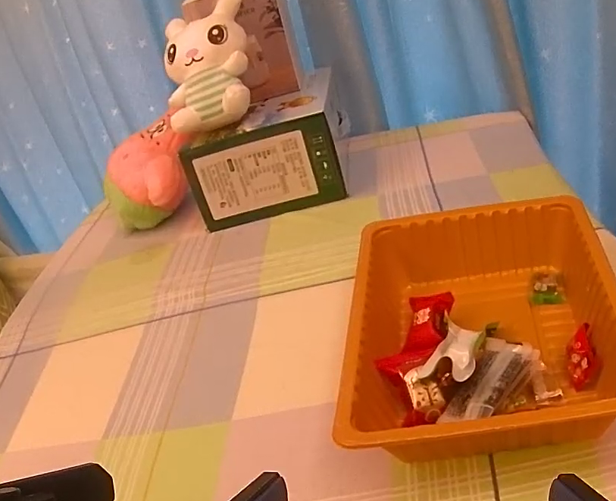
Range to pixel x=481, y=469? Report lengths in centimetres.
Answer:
About 37.3 centimetres from the camera.
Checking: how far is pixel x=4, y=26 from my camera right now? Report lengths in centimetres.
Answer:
Maybe 120.8 centimetres.
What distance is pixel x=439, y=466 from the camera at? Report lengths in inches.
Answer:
The camera is 15.2 inches from pixel x=439, y=466.
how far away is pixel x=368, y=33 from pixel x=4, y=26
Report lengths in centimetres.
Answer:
~93.1 centimetres
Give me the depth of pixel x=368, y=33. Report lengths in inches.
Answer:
Its depth is about 37.1 inches.
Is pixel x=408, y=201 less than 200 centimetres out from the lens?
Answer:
yes
